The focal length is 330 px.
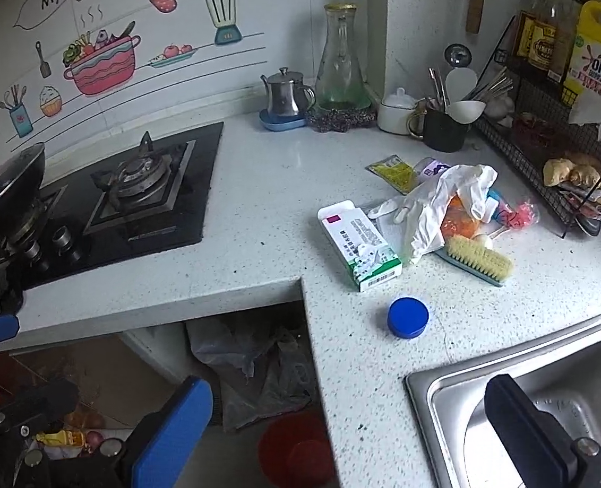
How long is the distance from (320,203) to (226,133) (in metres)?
0.361

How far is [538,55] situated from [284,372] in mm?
1004

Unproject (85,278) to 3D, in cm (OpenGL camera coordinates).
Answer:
(-36.4, -4.4, -45.3)

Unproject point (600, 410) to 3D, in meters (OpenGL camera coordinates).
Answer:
(0.486, -0.263, -0.299)

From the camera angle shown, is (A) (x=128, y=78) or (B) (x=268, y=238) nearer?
(B) (x=268, y=238)

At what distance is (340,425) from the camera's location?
26.4cm

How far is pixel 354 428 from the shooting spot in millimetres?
260

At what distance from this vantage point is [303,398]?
2.956ft

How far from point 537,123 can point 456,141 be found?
0.610 ft

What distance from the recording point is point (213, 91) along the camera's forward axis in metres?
0.738

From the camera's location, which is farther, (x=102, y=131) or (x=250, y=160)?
(x=102, y=131)

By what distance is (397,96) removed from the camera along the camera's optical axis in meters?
0.589

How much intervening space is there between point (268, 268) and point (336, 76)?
1.570 feet

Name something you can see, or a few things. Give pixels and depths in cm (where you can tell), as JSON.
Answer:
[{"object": "wire rack", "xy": [576, 161]}, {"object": "pink wrapper", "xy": [520, 214], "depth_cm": 37.8}, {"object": "steel sink", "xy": [586, 400], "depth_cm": 33.3}, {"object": "scrub brush", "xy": [480, 256], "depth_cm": 35.1}, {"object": "crumpled white plastic bag", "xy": [435, 209], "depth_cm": 37.4}, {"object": "yellow sachet", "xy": [393, 172], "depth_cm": 52.5}]

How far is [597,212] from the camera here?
1.113 ft

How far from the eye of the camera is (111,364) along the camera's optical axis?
55.7 cm

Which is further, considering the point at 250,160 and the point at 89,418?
the point at 89,418

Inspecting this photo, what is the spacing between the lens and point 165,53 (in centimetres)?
64.4
